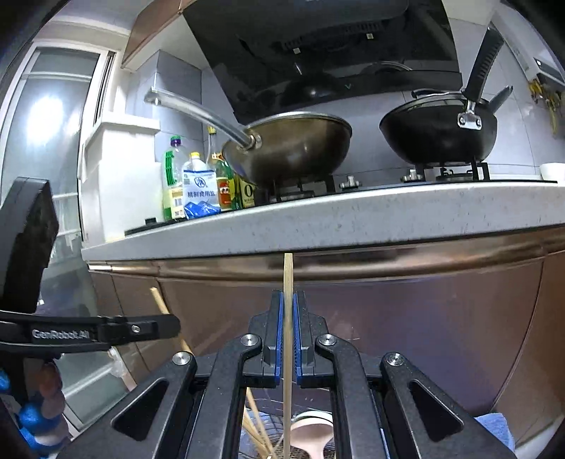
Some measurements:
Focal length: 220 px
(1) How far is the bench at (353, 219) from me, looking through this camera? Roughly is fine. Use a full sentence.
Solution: From where the picture was taken, the bench at (353, 219) is about 18 centimeters away.
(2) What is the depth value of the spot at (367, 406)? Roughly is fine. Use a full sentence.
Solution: The spot at (367, 406) is at a depth of 5 centimeters.
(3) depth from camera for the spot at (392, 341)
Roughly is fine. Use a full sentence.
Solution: The spot at (392, 341) appears at a camera distance of 20 centimeters.
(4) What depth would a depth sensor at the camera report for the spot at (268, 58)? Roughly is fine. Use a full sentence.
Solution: Along the camera's viewing axis, the spot at (268, 58) is 53 centimeters out.
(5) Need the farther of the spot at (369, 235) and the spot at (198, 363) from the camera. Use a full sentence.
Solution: Of the two, the spot at (369, 235) and the spot at (198, 363), the farther is the spot at (369, 235).
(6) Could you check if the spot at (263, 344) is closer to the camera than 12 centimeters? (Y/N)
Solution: Y
